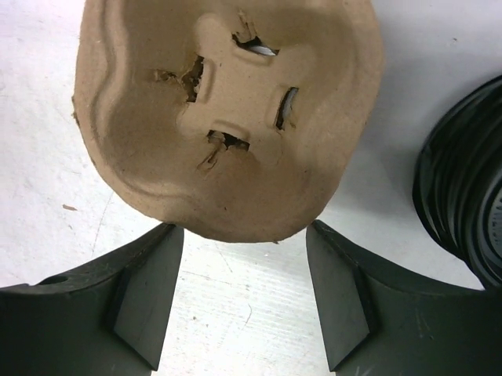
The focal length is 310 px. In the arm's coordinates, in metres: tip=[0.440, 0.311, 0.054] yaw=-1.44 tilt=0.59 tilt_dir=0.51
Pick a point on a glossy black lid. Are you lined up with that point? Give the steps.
Glossy black lid: at (463, 179)
Spot straight below the gripper: (243, 225)
Gap right in the picture ≈ 0.086 m
Gap up in the picture ≈ 0.033 m
Picture right, in the arm's axes = (cos(yaw), sin(yaw)) = (cos(-1.44), sin(-1.44)) = (0.130, -0.991)
Picture up, in the arm's axes = (-sin(yaw), cos(yaw)) = (0.991, 0.130)
Move = gap right * picture right + gap up * picture up = 0.086 * (0.130, -0.991) + 0.033 * (0.991, 0.130) = (0.044, -0.081) m
New position = tip + move = (0.440, 0.311) + (0.044, -0.081) = (0.484, 0.230) m
Distance to move = sqrt(0.044^2 + (-0.081)^2) = 0.092 m
Lined up (within 0.02 m)? 0.092 >= 0.02, so no
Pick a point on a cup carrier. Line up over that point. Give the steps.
Cup carrier: at (227, 117)
Spot straight below the gripper: (243, 225)
Gap right in the picture ≈ -0.012 m
Gap up in the picture ≈ 0.050 m
Picture right, in the arm's axes = (cos(yaw), sin(yaw)) = (cos(-1.44), sin(-1.44)) = (0.130, -0.991)
Picture up, in the arm's axes = (-sin(yaw), cos(yaw)) = (0.991, 0.130)
Move = gap right * picture right + gap up * picture up = -0.012 * (0.130, -0.991) + 0.050 * (0.991, 0.130) = (0.048, 0.018) m
New position = tip + move = (0.440, 0.311) + (0.048, 0.018) = (0.488, 0.329) m
Distance to move = sqrt(0.048^2 + 0.018^2) = 0.051 m
Already lined up (within 0.02 m)? 0.051 >= 0.02, so no
